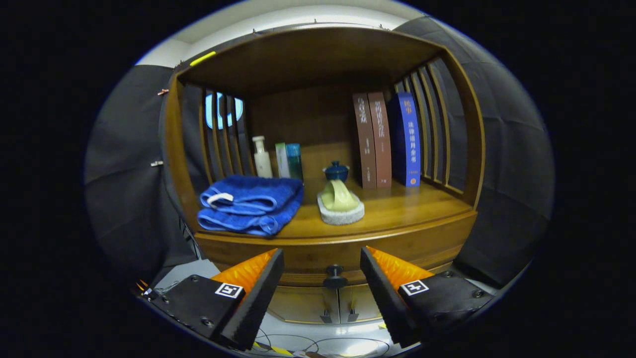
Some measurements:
- Which is farther out, the spot at pixel 299,198 or the spot at pixel 391,229?
A) the spot at pixel 391,229
B) the spot at pixel 299,198
- B
- Which is farther out, the spot at pixel 391,286 or the countertop at 397,211?
A) the spot at pixel 391,286
B) the countertop at 397,211
- B
- Which is farther out, the spot at pixel 335,127 or the spot at pixel 275,187?
A) the spot at pixel 275,187
B) the spot at pixel 335,127
- B
- Which is farther out, the spot at pixel 445,226 or the spot at pixel 264,127?
A) the spot at pixel 264,127
B) the spot at pixel 445,226
- A
